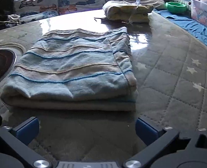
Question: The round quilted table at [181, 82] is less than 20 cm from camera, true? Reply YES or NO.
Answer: NO

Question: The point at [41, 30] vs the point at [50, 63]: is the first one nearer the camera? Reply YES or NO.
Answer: NO

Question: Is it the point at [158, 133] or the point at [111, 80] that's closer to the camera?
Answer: Pretty sure it's the point at [158, 133].

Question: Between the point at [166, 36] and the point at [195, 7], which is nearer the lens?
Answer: Looks like the point at [166, 36].

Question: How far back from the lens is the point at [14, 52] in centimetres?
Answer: 36.6 cm from the camera.

